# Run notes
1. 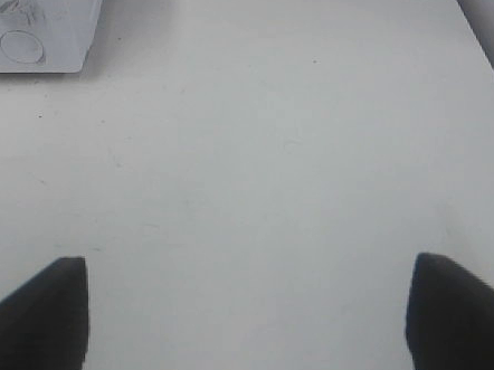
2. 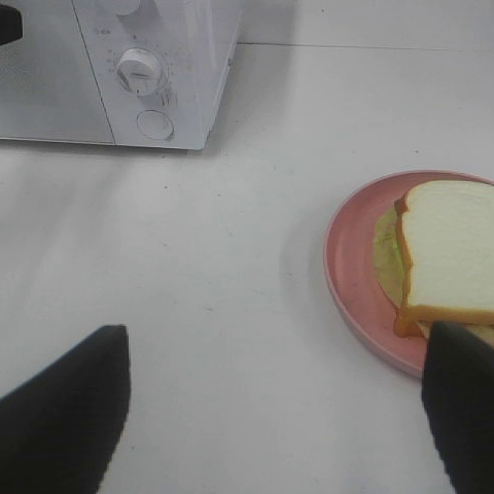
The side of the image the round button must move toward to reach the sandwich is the right.
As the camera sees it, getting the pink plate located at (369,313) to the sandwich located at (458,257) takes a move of 6.2cm right, 4.6cm up and 2.2cm back.
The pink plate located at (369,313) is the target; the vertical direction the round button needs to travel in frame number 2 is down.
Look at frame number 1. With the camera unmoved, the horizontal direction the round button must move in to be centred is right.
